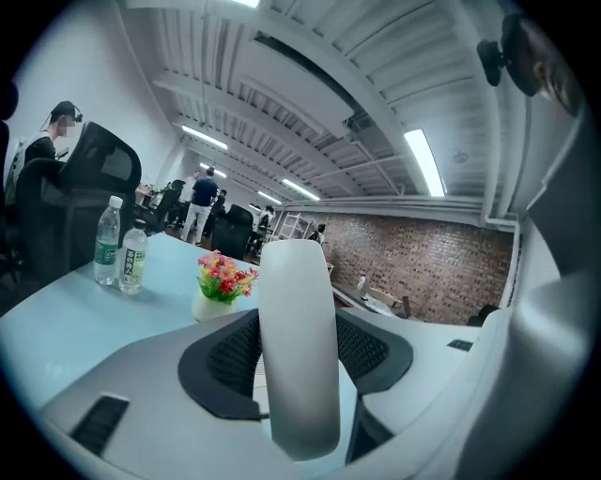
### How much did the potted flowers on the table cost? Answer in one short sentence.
The photo can't show what the potted flowers cost.

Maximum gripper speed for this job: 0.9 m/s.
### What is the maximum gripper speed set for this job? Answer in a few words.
0.9 m/s

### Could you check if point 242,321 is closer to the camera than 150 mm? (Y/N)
Y

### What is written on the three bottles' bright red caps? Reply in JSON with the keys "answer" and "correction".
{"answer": null, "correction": "There are two bottles, and their caps are white, not red."}

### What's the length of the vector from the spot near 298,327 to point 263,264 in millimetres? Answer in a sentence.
It's about 50 mm.

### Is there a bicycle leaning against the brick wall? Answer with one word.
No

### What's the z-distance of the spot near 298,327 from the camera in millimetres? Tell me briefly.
About 81 mm.

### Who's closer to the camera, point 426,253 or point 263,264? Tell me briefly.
Closer: point 263,264

